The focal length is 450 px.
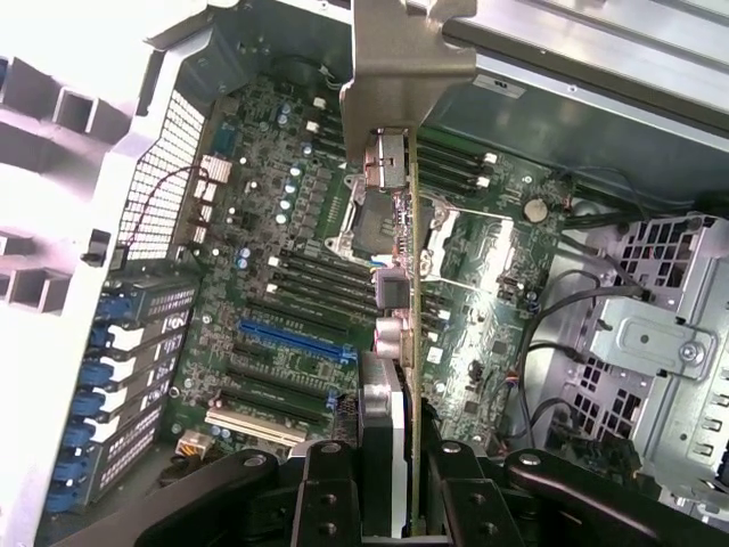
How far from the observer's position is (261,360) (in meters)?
0.386

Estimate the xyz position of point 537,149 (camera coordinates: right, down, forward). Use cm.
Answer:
(13.8, -10.2, 35.4)

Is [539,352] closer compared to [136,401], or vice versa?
[136,401]

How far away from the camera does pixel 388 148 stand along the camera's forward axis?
0.123 metres

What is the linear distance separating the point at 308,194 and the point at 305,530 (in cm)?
32.7

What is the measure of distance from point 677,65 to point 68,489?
0.585m

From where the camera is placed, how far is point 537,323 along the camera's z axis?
384 millimetres

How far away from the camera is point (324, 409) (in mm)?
388

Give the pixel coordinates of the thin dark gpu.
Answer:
[393, 274]

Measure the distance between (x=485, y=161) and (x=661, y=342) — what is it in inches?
7.34

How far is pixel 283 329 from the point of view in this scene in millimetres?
384

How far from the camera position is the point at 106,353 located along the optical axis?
0.274m

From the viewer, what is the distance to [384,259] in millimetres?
382

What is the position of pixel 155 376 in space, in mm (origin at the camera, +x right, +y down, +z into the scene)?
(-160, 75, 343)

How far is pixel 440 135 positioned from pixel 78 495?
36.6cm

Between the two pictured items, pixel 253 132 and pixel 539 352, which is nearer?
pixel 253 132

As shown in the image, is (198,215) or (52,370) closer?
(52,370)

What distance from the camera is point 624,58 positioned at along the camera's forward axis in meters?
0.403
